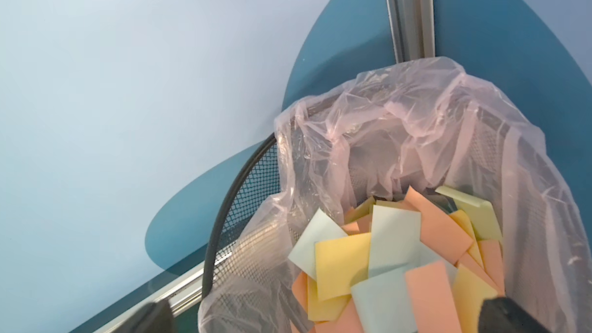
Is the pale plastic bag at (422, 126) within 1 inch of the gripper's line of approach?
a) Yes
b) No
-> b) No
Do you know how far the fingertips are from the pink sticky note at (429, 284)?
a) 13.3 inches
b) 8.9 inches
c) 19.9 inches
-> b) 8.9 inches
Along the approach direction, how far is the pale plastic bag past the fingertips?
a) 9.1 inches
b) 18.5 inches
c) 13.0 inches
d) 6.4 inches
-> d) 6.4 inches
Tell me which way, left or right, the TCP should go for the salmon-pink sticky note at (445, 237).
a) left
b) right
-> b) right
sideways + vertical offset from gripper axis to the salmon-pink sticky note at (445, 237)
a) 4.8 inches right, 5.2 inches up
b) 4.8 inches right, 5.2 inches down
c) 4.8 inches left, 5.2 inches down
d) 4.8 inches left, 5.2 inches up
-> b) 4.8 inches right, 5.2 inches down
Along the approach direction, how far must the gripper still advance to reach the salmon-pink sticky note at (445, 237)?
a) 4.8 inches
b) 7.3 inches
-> b) 7.3 inches
